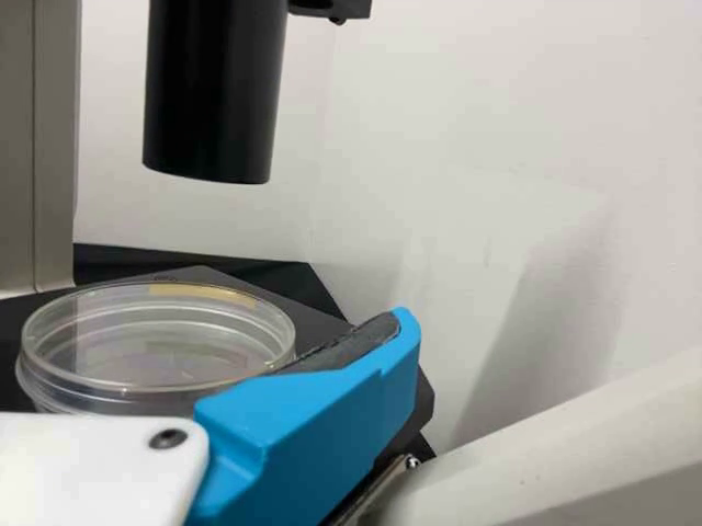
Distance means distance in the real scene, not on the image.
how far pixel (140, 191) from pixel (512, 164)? The direct distance between pixel (140, 191) and pixel (512, 164) works out to 60 cm.
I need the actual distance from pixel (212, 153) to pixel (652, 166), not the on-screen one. The Euclidean distance from pixel (212, 153) to pixel (652, 166) measures 32 cm.
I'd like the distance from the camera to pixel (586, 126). From where the picture was taken, pixel (586, 126) is about 39 cm away.
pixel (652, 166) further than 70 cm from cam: No.
